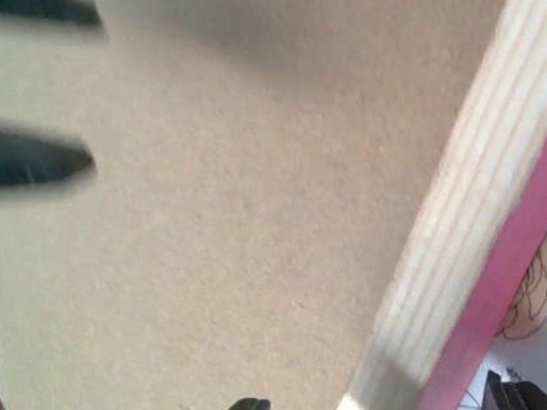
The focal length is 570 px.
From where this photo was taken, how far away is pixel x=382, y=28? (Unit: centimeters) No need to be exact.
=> 11cm
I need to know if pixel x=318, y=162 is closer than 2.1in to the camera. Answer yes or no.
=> no
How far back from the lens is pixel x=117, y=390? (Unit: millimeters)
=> 201mm
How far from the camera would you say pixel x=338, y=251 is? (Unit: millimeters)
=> 122mm
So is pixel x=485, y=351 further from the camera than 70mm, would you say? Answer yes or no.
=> yes
